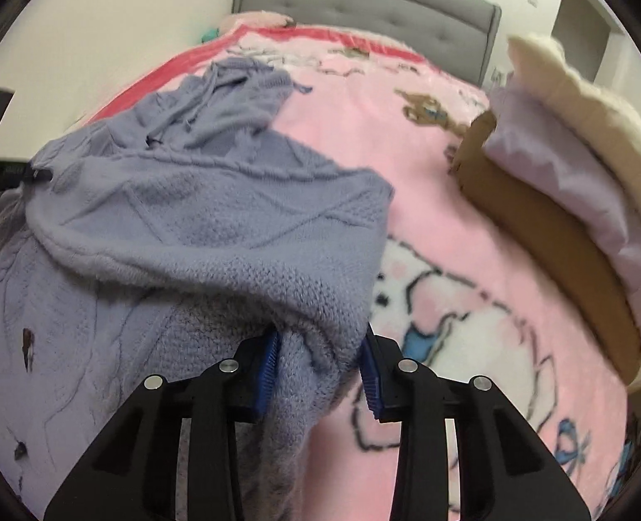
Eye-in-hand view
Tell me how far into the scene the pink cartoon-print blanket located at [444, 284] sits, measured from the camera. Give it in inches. Roughly 9 inches from the viewpoint.
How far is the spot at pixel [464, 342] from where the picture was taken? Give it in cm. I'd say 19 centimetres.
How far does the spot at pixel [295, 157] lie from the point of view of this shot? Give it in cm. Maybe 25 centimetres.
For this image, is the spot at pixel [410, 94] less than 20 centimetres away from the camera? no
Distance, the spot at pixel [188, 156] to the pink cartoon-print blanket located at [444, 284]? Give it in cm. I get 29 centimetres.
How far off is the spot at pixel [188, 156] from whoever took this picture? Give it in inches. About 9 inches.
